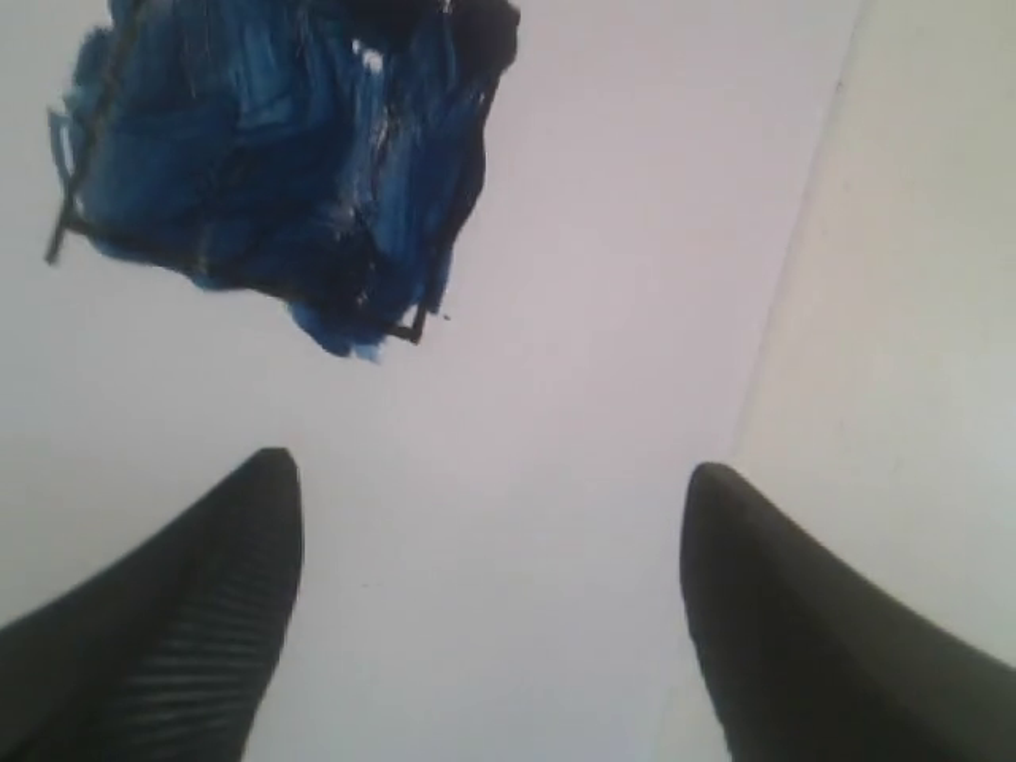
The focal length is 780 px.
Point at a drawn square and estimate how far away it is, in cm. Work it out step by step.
Position in the image: (272, 159)
Edges: (69, 89), (480, 192)
Size in pixels = √((480 - 69)² + (192 - 89)²) = 424 px
Actual size ≈ 9.9 cm
Distance from the camera = focal length × actual size / size in pixels = 780 × 9.9 / 424 = 18.2 cm
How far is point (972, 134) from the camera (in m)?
0.204
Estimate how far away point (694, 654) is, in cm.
18.4
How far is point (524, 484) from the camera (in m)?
0.185
